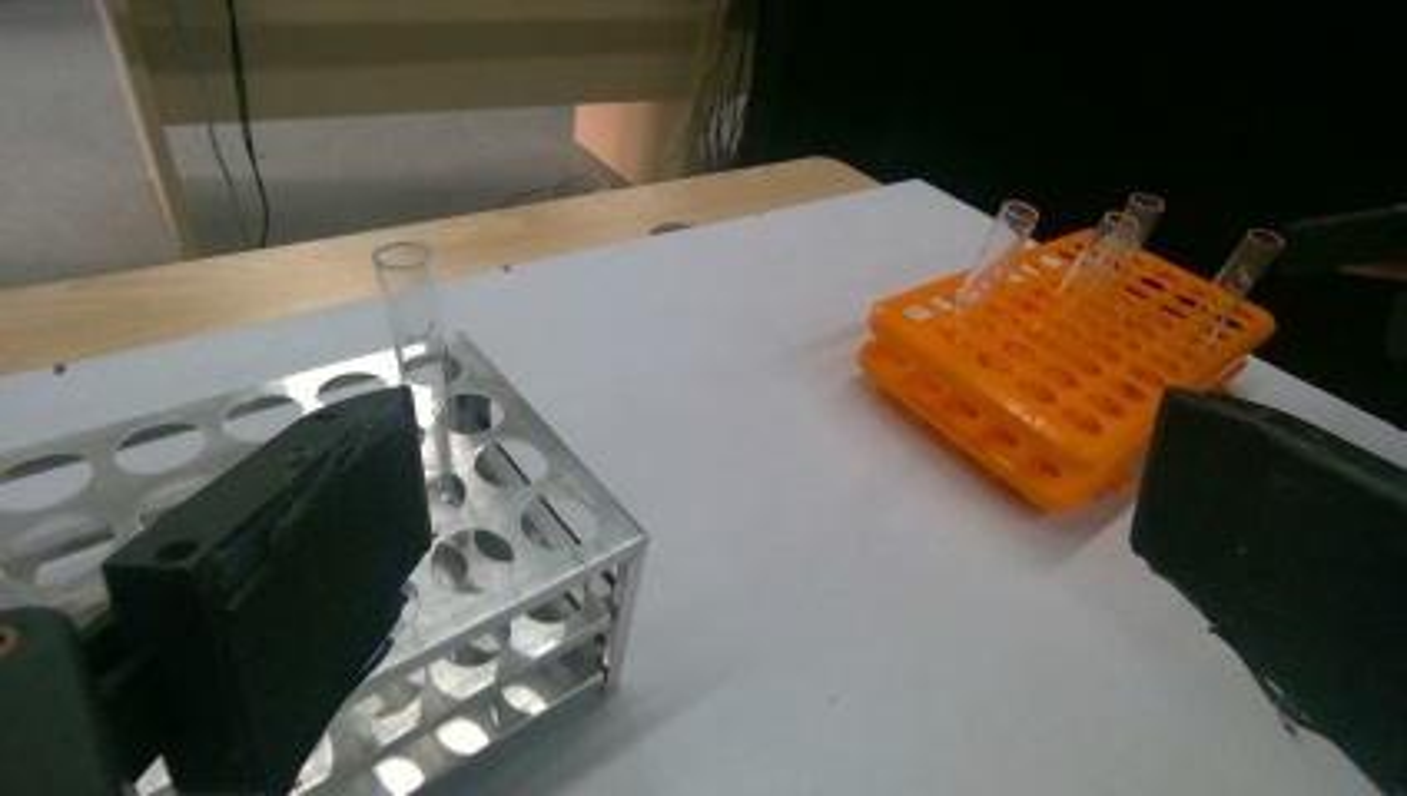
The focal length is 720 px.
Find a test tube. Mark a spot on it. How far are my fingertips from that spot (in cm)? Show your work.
Where the fingertips would meet: at (764, 445), depth ≈ 11.4 cm
Test tube: at (403, 260), depth ≈ 19.2 cm
Forward = object depth - fingertip depth = 19.2 - 11.4 = 7.8 cm
Right of the fingertips ≈ -9.0 cm
Down from the fingertips ≈ -4.4 cm
Total distance = √(forward² + right² + down²) = √(7.8² + (-9.0)² + (-4.4)²) = 12.7 cm
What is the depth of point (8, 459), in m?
0.168
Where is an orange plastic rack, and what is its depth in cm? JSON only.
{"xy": [1033, 379], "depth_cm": 32.0}
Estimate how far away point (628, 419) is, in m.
0.327
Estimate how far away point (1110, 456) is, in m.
0.292
